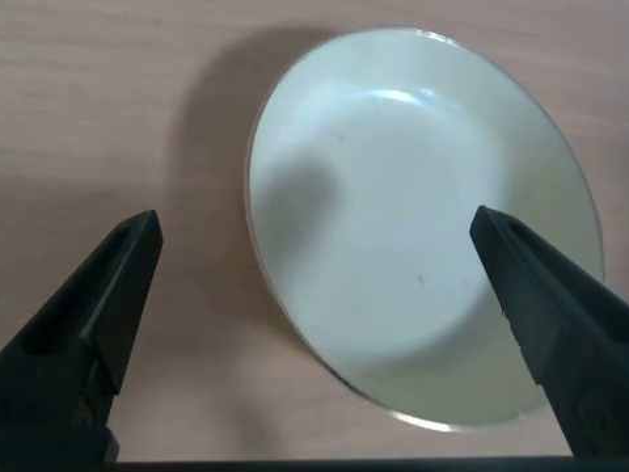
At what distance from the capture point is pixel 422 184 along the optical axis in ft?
0.576

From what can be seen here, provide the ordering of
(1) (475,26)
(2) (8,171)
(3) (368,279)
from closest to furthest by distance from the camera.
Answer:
1. (2) (8,171)
2. (3) (368,279)
3. (1) (475,26)

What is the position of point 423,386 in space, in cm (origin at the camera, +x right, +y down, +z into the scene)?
(3.7, 5.1, 14.6)

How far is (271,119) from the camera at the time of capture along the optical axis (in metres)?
0.141

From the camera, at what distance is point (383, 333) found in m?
0.155

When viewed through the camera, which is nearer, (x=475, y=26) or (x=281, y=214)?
(x=281, y=214)

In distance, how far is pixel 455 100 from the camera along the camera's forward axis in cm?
18.0

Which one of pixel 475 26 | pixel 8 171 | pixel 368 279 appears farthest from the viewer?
pixel 475 26

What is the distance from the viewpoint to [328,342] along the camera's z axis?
146 millimetres

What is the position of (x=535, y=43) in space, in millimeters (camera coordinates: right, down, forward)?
(114, -99, 229)

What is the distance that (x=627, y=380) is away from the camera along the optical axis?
2.94 inches

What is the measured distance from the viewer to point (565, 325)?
0.089m

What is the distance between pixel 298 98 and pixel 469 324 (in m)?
0.106

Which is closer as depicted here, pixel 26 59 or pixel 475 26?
pixel 26 59

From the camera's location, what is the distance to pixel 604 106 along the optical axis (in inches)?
9.40

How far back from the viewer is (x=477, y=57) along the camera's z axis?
17.1cm

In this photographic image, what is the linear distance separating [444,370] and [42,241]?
0.138 m

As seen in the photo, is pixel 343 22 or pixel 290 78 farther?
pixel 343 22

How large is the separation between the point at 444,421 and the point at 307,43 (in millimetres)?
147

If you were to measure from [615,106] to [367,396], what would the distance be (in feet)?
0.728

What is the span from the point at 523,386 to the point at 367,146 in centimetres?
10.0

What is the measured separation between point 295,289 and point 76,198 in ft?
0.248

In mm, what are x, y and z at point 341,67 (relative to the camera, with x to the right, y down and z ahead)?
(9, -61, 156)
